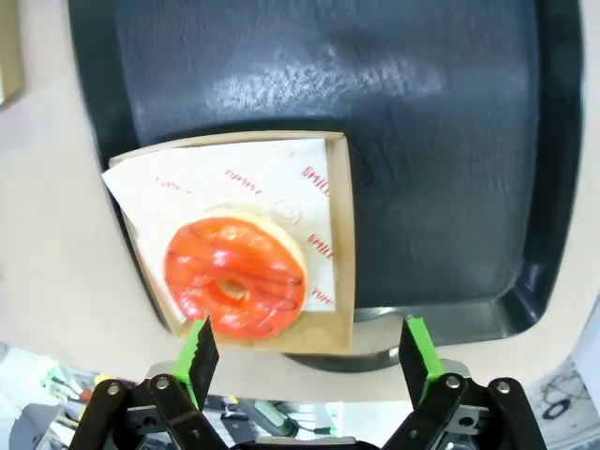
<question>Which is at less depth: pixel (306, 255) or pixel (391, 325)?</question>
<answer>That's pixel (306, 255).</answer>
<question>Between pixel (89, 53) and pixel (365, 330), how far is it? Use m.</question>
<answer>0.262 m or so.</answer>
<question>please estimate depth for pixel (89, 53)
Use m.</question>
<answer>0.156 m or so.</answer>
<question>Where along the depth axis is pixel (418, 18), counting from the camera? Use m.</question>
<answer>I'd say 0.148 m.</answer>
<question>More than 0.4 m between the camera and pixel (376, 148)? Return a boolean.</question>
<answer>False</answer>
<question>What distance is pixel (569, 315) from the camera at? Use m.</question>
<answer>It's roughly 0.226 m from the lens.</answer>
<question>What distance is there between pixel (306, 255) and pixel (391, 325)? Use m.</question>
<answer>Roughly 0.091 m.</answer>
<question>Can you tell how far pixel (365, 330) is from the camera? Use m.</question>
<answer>Looks like 0.239 m.</answer>
